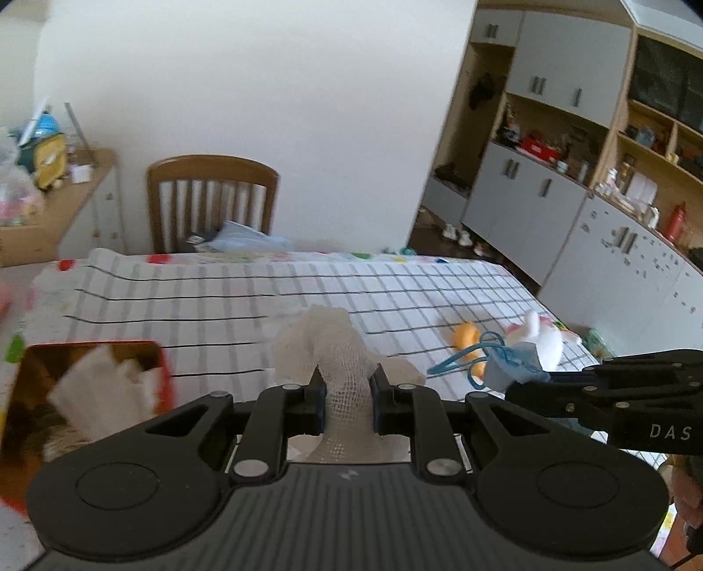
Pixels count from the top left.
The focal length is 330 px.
Figure out whether pixel column 341, row 467 or pixel column 287, row 62 is nearer the camera.
pixel column 341, row 467

Figure out whether pixel column 206, row 153 or pixel column 505, row 90 is nearer the camera.
pixel column 206, row 153

Figure out whether pixel column 542, row 302 or pixel column 218, row 378 is nearer the camera.
pixel column 218, row 378

Work out how far pixel column 206, row 153 is from pixel column 218, row 378. Measure in millimeters.
942

If I'm looking through this camera, how far away is pixel column 534, row 287? Measure in millimeters.
2247

What is the direct line distance between pixel column 542, row 302 and pixel column 287, row 62? Measure in millimeters.
2244

